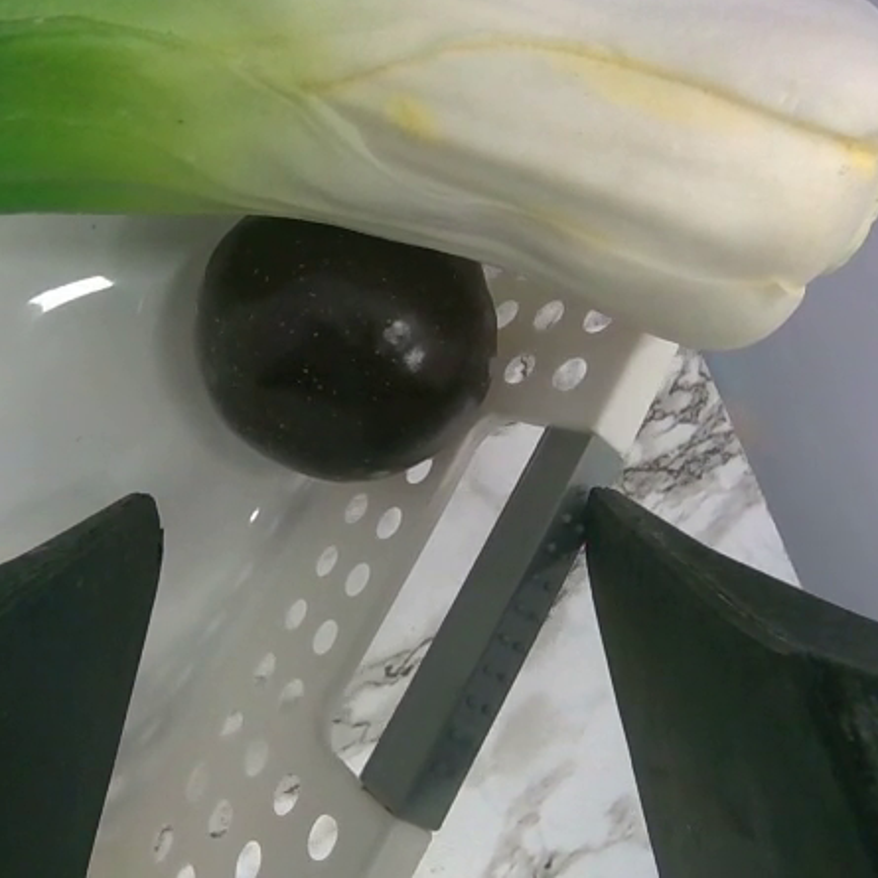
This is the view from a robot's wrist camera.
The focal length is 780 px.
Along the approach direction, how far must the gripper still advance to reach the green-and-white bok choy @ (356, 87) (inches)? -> 0.8 in
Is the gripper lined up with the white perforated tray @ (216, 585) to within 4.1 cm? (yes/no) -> No
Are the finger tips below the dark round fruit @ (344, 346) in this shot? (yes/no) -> Yes
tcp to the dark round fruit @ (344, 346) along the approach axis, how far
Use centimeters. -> 1.9 cm
